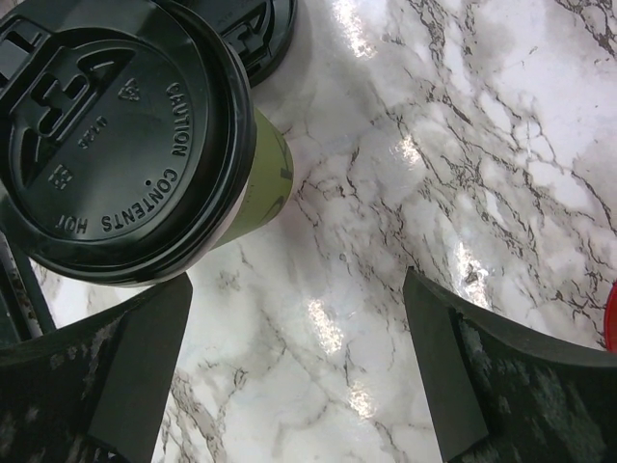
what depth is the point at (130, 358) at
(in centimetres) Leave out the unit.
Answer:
10.1
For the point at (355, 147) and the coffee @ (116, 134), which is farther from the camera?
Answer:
point at (355, 147)
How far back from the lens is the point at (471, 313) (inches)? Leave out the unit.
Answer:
3.9
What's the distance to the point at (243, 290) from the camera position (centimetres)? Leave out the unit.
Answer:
23.4
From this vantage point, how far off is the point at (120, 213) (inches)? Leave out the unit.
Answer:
4.0
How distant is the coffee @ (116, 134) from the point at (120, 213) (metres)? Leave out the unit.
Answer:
0.023
